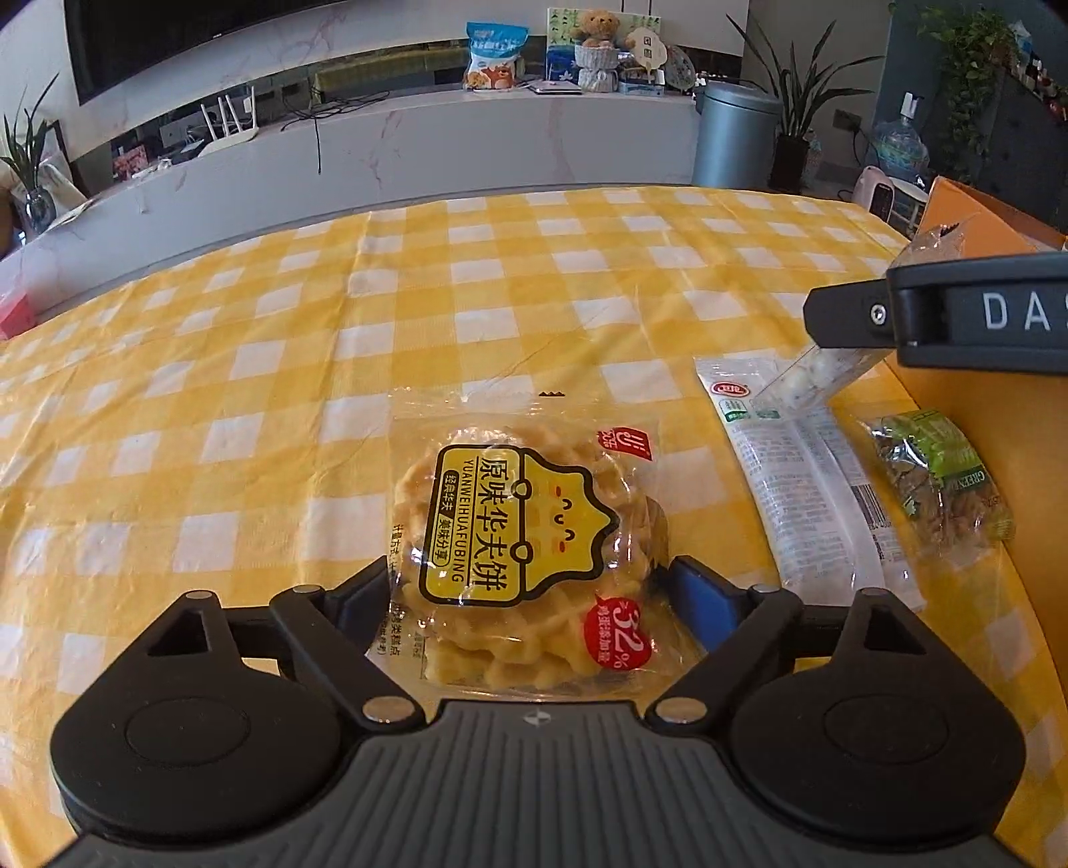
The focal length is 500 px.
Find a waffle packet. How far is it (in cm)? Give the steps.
Position in the image: (521, 535)
Opposite edges: (390, 552), (667, 552)
Size in pixels = 667 - 390 = 277 px
True size ~ 7.5 cm
Distance from the camera = focal length * true size / size in pixels = 500 * 7.5 / 277 = 13.5 cm
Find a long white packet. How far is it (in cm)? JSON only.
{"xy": [795, 481], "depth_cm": 16.9}
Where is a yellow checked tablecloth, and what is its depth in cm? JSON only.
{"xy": [268, 374], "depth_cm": 22.0}
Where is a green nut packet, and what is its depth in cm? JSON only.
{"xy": [942, 481], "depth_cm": 14.8}
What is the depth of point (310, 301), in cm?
26.0
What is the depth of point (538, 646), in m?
0.113
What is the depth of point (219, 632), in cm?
7.1
